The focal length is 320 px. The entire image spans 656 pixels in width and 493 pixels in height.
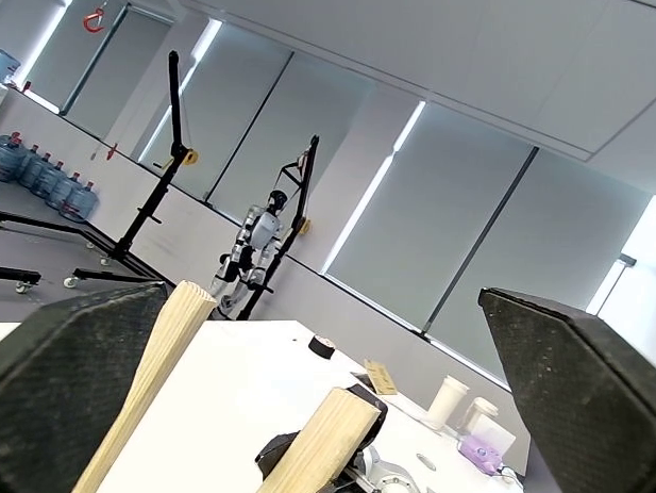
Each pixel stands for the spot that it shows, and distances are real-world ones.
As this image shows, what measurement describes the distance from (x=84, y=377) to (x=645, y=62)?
2188mm

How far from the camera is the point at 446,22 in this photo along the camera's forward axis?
1.946 meters

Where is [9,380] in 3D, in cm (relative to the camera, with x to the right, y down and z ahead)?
(-5.3, 2.2, 5.2)

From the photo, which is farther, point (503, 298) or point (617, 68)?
point (617, 68)

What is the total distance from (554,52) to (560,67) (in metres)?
0.094

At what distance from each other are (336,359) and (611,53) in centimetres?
187.0

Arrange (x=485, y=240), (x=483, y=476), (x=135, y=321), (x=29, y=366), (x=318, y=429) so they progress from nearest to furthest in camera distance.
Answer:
(x=29, y=366) → (x=135, y=321) → (x=318, y=429) → (x=483, y=476) → (x=485, y=240)

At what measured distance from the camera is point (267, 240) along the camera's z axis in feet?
7.272

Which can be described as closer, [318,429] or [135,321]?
[135,321]

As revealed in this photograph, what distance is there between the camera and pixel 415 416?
1043 millimetres

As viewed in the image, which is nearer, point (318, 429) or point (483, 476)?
point (318, 429)

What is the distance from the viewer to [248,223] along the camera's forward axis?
2.132 metres

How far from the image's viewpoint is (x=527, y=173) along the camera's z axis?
249.5 cm

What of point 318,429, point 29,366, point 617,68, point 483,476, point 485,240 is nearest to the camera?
point 29,366

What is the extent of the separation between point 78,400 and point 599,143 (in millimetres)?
2687

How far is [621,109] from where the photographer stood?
1737 millimetres

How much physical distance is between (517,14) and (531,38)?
148 mm

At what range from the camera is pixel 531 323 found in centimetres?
7.3

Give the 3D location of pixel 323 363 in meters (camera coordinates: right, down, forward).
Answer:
(-0.015, 0.399, 1.073)

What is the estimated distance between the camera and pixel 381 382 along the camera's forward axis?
3.732 feet

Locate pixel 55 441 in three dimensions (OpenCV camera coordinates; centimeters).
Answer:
(-5.3, 3.8, 6.1)

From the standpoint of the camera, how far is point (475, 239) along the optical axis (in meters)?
2.501

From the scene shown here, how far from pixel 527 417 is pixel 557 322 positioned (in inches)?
1.10
